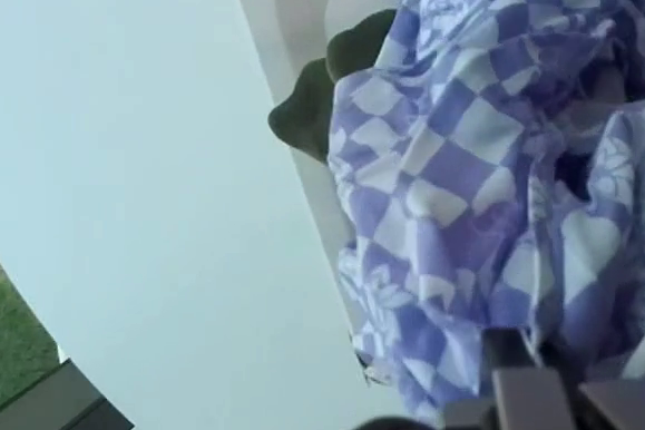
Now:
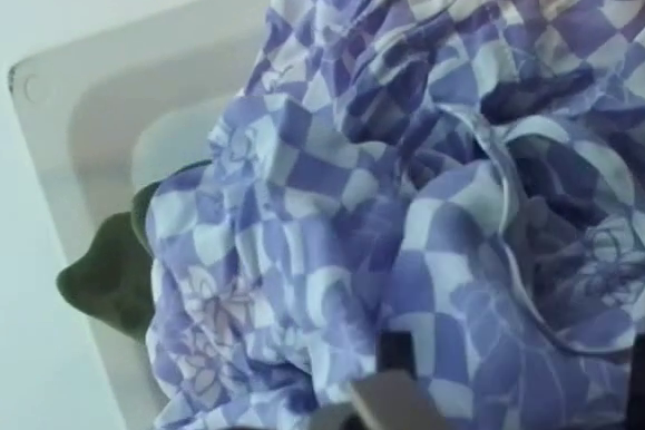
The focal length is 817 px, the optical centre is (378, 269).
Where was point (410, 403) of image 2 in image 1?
on the gripper
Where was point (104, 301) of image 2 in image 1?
[304, 133]
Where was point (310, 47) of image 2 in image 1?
out of view
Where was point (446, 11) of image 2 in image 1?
out of view
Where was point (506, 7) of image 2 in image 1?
out of view
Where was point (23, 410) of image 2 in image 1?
[240, 241]
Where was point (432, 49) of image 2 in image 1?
out of view
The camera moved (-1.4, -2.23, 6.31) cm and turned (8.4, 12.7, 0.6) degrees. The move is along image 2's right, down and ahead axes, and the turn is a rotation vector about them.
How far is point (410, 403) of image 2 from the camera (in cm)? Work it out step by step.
Match in image 1: it moves with the camera, so can't triangulate
Depth by eye ≈ 12.3 cm
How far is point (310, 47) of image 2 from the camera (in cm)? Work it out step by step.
Match in image 1: out of view, so can't triangulate
Depth by eye ≈ 29.3 cm
